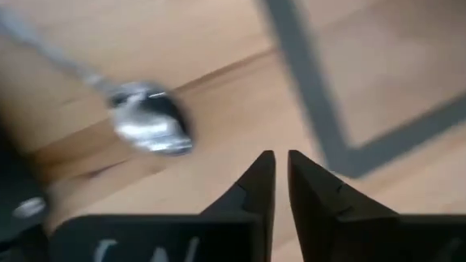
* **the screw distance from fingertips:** 15.7 cm
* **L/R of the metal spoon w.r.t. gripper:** left
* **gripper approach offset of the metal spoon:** 6.6 cm
